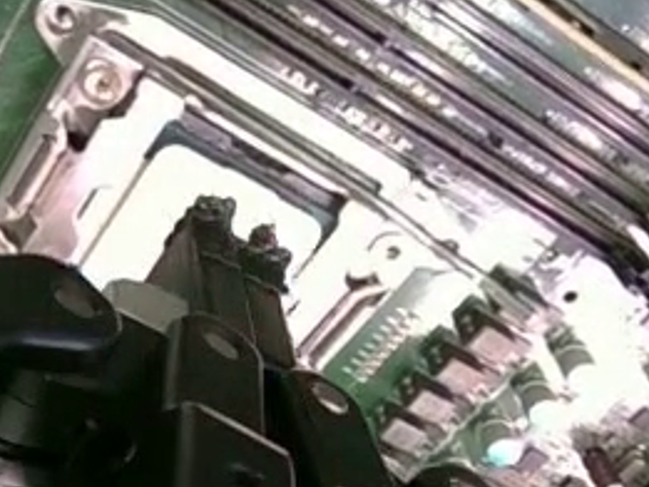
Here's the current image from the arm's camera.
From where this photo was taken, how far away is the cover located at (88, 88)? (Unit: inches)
roughly 7.3in

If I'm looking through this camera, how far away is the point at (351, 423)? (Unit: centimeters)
roughly 12.3cm

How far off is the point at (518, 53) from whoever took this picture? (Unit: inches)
roughly 7.8in

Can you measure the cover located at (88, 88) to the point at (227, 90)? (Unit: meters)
roughly 0.027m

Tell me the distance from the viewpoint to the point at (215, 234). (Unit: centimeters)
roughly 15.7cm

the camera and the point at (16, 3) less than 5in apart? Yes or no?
no

